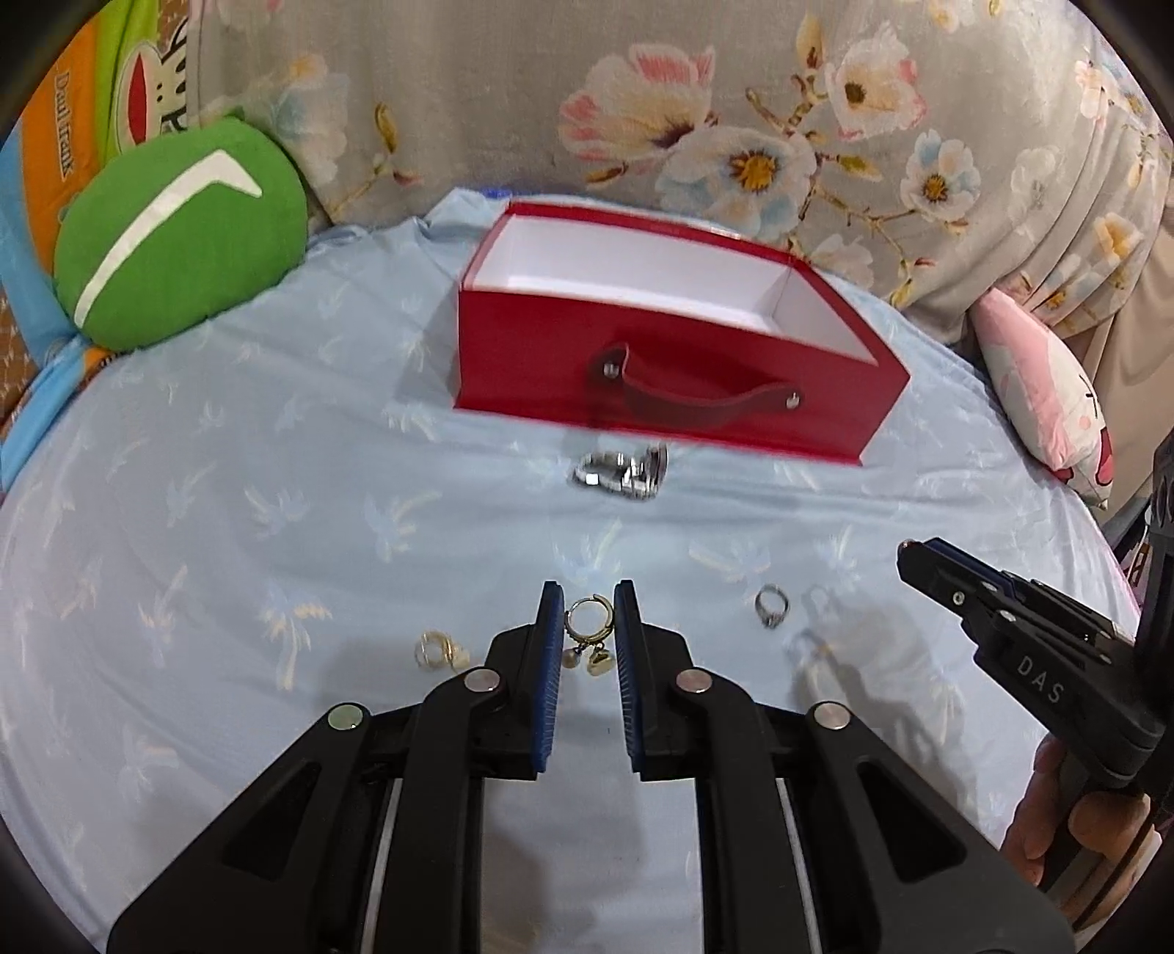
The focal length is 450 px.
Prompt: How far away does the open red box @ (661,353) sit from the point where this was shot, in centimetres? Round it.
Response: 26 cm

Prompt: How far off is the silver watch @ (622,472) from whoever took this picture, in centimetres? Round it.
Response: 26 cm

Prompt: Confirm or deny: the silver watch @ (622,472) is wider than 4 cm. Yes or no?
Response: no

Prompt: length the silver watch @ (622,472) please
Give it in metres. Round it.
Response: 0.05 m

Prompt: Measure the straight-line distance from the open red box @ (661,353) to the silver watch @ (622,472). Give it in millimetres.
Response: 76 mm

